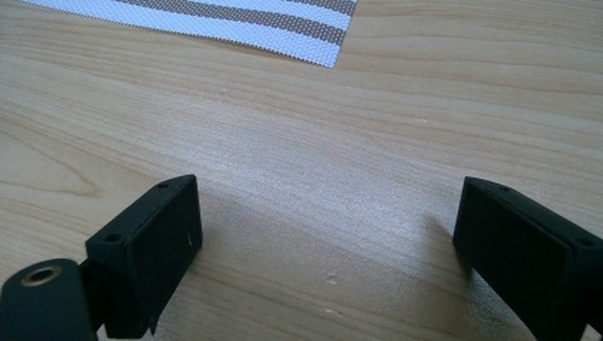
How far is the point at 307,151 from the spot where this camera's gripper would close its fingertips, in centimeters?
1.7

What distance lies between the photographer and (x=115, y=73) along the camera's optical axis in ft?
0.453

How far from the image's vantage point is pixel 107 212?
0.107 m

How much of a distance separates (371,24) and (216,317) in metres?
0.145

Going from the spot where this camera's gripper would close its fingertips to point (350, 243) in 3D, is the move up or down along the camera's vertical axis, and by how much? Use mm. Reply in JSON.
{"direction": "down", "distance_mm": 18}

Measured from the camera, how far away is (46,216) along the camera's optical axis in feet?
0.350

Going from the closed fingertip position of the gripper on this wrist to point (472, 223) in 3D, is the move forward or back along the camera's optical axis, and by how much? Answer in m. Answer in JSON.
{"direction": "back", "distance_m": 0.031}

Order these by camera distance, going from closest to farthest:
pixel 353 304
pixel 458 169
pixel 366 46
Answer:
pixel 353 304 < pixel 458 169 < pixel 366 46

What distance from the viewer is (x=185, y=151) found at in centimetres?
11.9

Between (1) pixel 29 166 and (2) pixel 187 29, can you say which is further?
(2) pixel 187 29

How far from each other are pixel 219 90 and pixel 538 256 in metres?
0.121

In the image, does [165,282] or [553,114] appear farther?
[553,114]

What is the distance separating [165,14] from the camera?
15.5 cm

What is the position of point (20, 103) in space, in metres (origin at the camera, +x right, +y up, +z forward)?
(-0.119, 0.029, 0.130)

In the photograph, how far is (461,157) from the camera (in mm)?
118

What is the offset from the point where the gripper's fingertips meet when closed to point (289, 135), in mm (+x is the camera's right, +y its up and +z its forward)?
(-13, 20, 10)

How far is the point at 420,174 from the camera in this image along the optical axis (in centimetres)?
11.5

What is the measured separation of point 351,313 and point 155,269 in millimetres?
58

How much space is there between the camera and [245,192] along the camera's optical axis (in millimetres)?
111

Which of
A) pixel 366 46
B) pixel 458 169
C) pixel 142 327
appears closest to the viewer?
pixel 142 327

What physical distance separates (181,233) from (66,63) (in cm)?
12.1

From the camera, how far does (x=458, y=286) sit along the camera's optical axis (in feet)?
0.316

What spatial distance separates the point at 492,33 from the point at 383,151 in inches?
3.64

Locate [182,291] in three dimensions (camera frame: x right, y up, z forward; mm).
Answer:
(-37, -38, 95)

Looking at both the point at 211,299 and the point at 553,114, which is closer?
the point at 211,299

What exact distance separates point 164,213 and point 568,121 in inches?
6.08

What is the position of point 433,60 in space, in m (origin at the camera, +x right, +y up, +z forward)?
(0.061, 0.051, 0.142)
